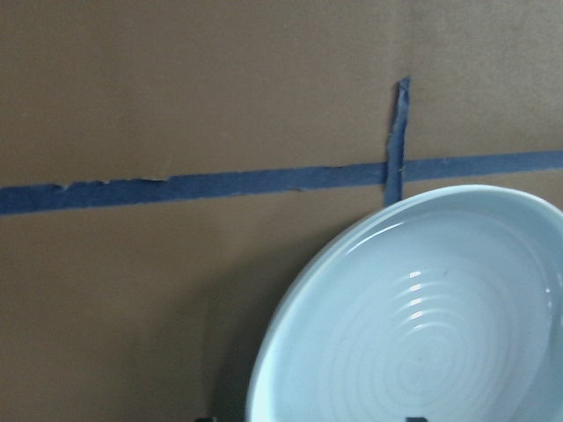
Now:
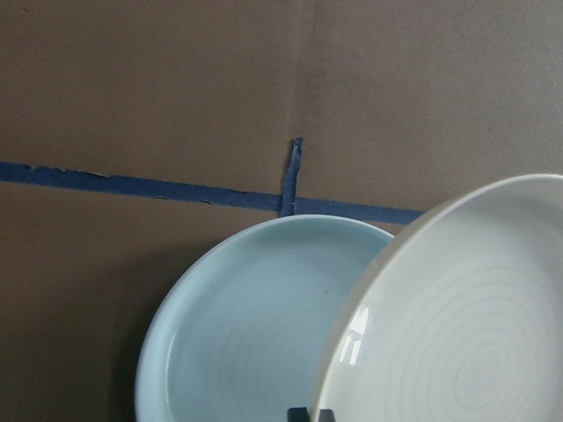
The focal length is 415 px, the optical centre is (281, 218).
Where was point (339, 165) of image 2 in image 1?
[456, 109]
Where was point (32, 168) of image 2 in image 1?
[65, 187]
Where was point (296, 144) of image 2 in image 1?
[402, 89]
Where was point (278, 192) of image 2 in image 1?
[382, 158]
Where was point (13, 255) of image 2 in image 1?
[70, 302]
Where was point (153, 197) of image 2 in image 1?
[229, 195]
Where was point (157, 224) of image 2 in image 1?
[239, 229]
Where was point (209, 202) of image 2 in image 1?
[300, 188]
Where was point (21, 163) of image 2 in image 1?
[47, 183]
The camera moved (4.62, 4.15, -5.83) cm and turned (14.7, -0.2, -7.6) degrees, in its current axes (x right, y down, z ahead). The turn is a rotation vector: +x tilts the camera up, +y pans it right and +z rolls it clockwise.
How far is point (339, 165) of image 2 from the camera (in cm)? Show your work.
Same point in image 1: (456, 109)
Lens distortion: small
Corrected for the turn = (456, 109) rotated by (-14.7, 0.2, 7.6) degrees = (459, 241)
Shift in x = 459 − 339 = 120 px
Pixels from centre = 459 − 281 = 178 px
Depth = (focal length × move right − pixels from centre × move ahead) / shift = (415 × 4.62 − 178 × (-5.83)) / 120 = (1917.3 − (-1037.74)) / 120 = 2955.04 / 120 = 24.6 cm
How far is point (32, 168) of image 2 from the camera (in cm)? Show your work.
Same point in image 1: (65, 187)
Lens distortion: small
Corrected for the turn = (65, 187) rotated by (-14.7, 0.2, 7.6) degrees = (65, 265)
Shift in y = 265 − 168 = 97 px
Pixels from centre = 265 − 218 = 47 px
Depth = (focal length × move down − pixels from centre × move ahead) / shift = (415 × 4.15 − 47 × (-5.83)) / 97 = (1722.25 − (-274.01)) / 97 = 1996.26 / 97 = 20.6 cm
